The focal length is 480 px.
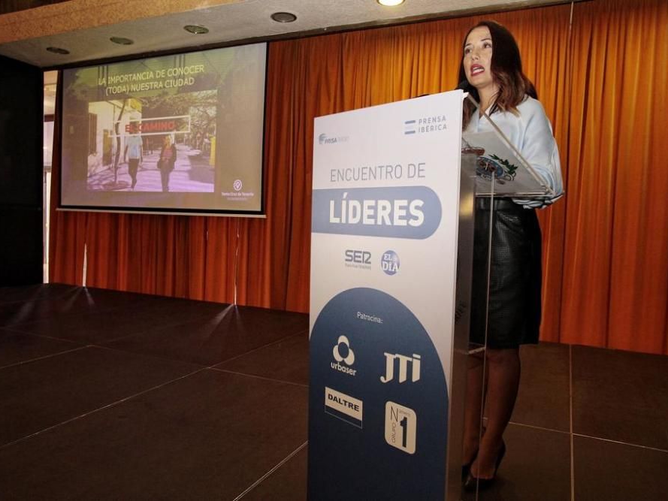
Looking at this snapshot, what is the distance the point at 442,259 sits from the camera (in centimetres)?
90

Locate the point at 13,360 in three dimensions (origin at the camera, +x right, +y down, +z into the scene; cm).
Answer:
(-183, 62, 273)

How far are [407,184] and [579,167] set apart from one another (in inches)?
115

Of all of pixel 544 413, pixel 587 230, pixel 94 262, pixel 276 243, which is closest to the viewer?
pixel 544 413

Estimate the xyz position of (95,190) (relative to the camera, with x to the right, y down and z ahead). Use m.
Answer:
(-2.55, -0.64, 5.12)

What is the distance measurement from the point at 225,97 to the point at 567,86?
113 inches

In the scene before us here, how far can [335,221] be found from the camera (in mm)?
1093

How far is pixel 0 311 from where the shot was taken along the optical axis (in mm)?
4008

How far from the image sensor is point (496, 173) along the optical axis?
1155 mm

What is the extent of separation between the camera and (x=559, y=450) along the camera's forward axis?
1.86 metres

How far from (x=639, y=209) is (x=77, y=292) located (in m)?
5.13

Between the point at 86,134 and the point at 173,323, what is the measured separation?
2.70 m

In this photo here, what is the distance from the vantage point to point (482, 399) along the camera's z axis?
127 centimetres

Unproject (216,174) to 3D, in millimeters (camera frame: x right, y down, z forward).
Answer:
(-1097, -710, 4496)

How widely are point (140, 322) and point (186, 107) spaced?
2.10m

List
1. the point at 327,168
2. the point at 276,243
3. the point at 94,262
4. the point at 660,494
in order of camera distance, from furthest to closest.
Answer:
the point at 94,262 → the point at 276,243 → the point at 660,494 → the point at 327,168

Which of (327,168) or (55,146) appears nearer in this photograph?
(327,168)

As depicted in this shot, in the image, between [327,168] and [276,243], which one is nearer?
[327,168]

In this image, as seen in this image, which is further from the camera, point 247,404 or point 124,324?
point 124,324

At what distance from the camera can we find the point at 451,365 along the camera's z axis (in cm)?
91

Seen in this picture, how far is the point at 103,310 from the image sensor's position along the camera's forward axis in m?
4.19

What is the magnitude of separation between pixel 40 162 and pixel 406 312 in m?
5.91

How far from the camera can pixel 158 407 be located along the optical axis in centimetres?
216
